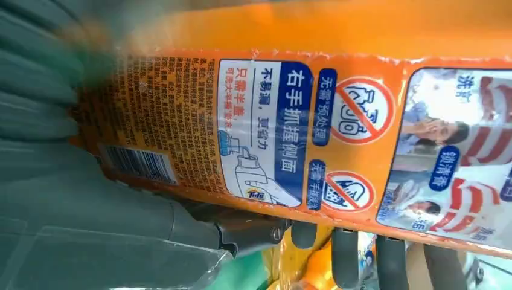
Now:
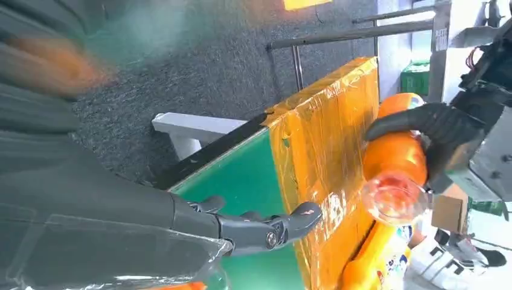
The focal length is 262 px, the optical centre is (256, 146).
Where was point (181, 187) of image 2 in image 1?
hidden
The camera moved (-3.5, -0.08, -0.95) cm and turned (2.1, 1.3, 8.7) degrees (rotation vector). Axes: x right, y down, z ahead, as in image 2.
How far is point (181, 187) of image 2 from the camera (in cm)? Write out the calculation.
Same point in image 1: hidden, so can't triangulate
Depth ≈ 24.3 cm
